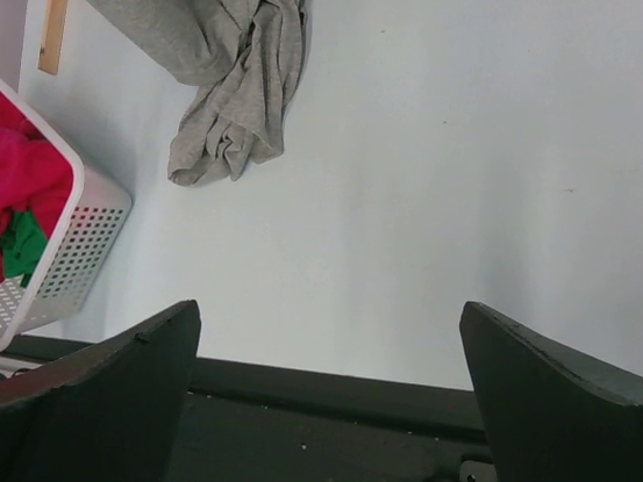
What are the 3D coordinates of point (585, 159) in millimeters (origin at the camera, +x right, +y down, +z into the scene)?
(205, -63, 347)

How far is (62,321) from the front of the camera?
654 millimetres

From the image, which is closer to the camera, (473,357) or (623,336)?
(473,357)

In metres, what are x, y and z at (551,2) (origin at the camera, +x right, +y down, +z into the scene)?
(0.191, -0.197, 0.374)

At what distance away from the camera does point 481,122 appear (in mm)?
391

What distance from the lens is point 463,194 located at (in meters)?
0.391

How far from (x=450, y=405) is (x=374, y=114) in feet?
0.908

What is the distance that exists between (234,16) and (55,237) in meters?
0.317

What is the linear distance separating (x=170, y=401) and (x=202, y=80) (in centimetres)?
47.4

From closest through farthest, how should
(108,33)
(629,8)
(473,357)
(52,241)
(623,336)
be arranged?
(473,357) < (623,336) < (629,8) < (52,241) < (108,33)

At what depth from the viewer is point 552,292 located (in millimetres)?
347

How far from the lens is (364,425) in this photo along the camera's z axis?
409 millimetres

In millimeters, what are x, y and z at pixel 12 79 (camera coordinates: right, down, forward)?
(-553, -289, 829)

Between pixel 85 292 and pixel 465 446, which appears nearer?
pixel 465 446

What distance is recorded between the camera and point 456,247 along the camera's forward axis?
1.275 ft

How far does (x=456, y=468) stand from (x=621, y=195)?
0.251 metres

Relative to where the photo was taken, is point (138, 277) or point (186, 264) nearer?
point (186, 264)

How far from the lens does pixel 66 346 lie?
0.645 meters

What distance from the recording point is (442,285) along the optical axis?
39.1 cm

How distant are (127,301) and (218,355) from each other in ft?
0.554

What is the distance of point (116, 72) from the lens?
25.97 inches

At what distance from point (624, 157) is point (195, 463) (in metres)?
0.508

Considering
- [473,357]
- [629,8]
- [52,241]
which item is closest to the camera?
[473,357]
